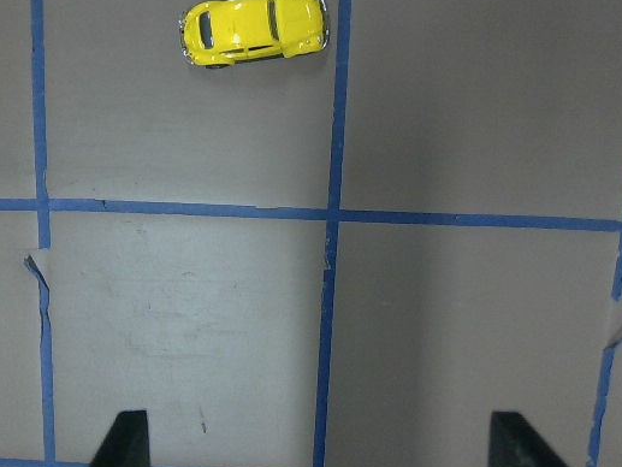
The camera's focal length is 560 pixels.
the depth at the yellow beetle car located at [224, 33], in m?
0.411
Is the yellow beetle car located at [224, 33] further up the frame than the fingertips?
yes
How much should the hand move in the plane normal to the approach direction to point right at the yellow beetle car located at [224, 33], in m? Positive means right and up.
[-0.047, +0.172]
